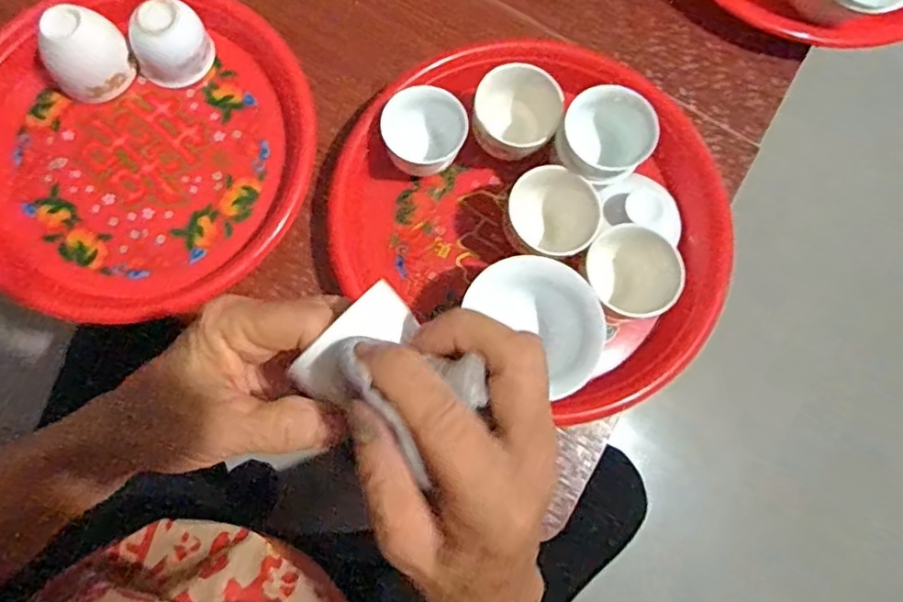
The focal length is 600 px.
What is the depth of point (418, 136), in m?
0.378
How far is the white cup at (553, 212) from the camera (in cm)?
38.6
